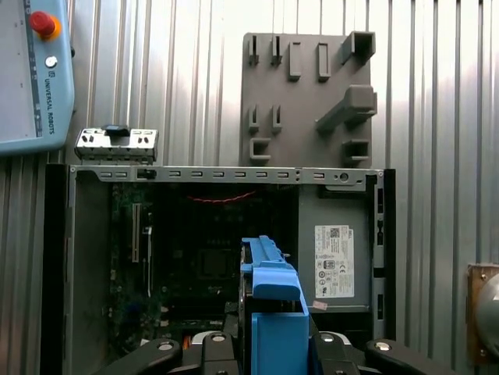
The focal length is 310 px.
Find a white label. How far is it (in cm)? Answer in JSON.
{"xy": [335, 271], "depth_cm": 33.2}
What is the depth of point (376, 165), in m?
0.50
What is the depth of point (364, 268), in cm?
33.3
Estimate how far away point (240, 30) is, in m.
0.50
